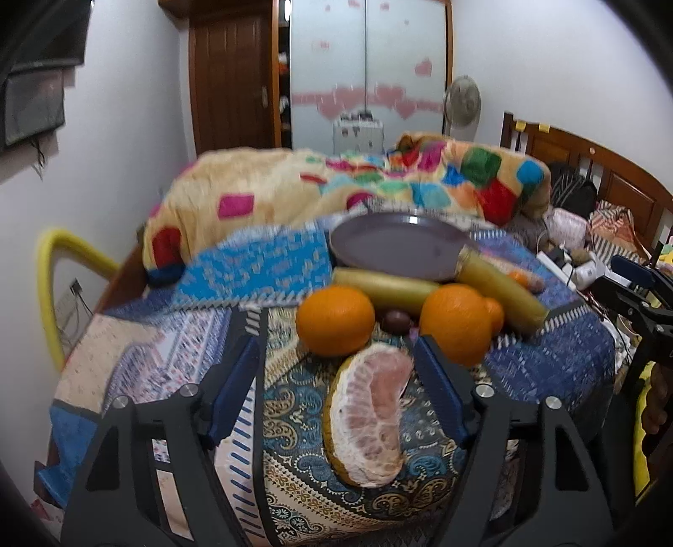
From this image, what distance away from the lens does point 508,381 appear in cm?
16.0

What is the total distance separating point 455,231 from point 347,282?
0.21 metres

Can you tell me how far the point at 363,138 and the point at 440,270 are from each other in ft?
5.31

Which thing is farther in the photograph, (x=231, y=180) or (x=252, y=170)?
(x=252, y=170)

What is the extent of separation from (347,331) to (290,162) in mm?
823

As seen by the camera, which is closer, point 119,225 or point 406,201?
point 406,201

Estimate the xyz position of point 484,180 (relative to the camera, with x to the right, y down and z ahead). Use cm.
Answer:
(46.8, -28.8, 69.2)

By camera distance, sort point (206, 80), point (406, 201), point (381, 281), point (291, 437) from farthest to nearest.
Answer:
1. point (206, 80)
2. point (406, 201)
3. point (381, 281)
4. point (291, 437)

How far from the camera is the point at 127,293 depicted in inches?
17.79

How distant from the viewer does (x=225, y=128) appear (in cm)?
213.8

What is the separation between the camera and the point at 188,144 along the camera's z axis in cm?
212.3

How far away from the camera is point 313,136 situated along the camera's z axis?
1884mm

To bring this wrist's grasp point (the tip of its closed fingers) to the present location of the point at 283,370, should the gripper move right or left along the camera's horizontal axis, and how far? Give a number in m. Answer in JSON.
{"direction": "left", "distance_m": 0.041}

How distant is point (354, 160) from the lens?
105.2 centimetres

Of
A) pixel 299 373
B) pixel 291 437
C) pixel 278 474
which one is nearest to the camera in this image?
pixel 278 474

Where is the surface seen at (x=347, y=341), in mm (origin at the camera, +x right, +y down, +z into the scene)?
(7, 49, 178)

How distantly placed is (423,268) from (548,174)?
2.188 feet

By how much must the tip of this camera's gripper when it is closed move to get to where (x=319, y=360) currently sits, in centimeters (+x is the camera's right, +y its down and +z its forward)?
(-1.4, 3.6, 6.7)

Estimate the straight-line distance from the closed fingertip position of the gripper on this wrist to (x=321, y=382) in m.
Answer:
0.07

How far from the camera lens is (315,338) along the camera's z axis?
0.18m

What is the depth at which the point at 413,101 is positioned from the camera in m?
1.79

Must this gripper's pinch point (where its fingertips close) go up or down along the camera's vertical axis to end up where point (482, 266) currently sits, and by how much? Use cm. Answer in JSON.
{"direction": "up", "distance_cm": 3.9}

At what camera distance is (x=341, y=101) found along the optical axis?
174.7cm

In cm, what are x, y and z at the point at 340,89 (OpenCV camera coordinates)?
(2.2, -144.4, 169.0)

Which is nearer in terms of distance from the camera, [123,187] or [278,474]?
[278,474]

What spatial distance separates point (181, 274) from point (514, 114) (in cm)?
200.0

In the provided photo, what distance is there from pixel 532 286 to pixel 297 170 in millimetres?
691
